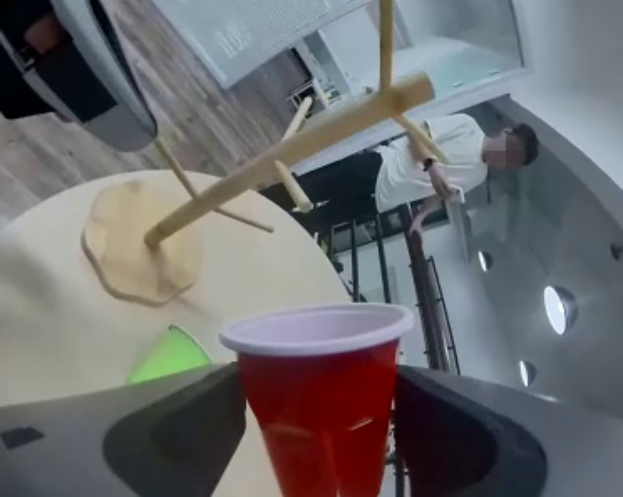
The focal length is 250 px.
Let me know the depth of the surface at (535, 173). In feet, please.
10.4 ft.
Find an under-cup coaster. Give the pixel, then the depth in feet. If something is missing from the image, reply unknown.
unknown
